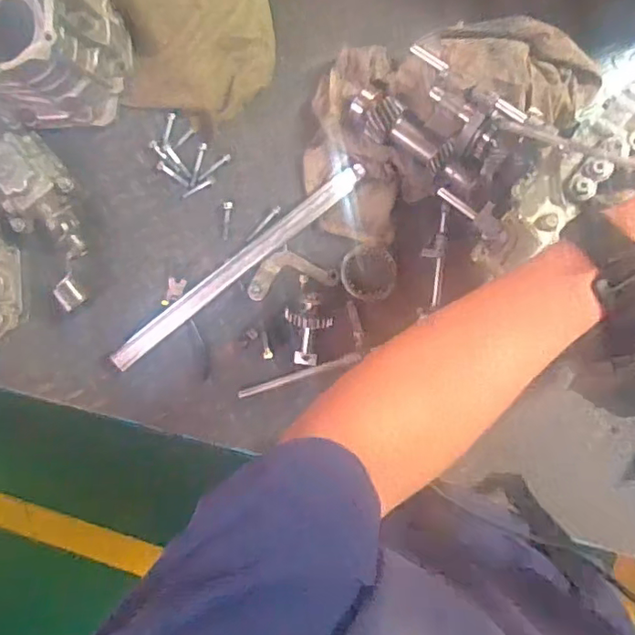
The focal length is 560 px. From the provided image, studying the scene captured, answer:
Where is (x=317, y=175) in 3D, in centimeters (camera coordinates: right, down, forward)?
(-0.1, -17.7, 68.0)

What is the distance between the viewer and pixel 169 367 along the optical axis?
0.72 m

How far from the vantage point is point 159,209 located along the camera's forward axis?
2.284 ft

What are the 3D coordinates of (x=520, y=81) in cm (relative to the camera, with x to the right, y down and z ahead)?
(21.6, -25.3, 58.9)

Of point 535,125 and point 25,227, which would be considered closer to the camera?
point 535,125

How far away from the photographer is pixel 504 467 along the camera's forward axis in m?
0.74

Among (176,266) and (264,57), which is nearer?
(264,57)

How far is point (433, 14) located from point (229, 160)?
1.030 feet

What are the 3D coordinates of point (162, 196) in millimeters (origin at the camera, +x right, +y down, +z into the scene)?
(-199, -156, 693)

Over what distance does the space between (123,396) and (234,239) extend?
0.836ft

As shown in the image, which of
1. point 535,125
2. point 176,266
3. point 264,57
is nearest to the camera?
point 535,125

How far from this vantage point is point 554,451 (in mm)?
725

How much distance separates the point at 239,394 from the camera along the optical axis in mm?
717

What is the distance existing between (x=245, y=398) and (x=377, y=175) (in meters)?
0.32

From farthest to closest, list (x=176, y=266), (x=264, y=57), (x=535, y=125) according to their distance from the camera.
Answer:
1. (x=176, y=266)
2. (x=264, y=57)
3. (x=535, y=125)

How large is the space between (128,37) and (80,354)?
1.351ft

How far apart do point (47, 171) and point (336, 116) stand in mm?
363

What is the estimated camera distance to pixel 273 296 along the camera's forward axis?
71.0 centimetres

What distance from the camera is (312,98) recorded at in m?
0.66

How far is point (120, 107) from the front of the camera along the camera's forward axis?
676 mm

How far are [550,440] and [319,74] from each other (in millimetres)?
532

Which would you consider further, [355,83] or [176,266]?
[176,266]

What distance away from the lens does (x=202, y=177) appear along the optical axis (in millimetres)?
690
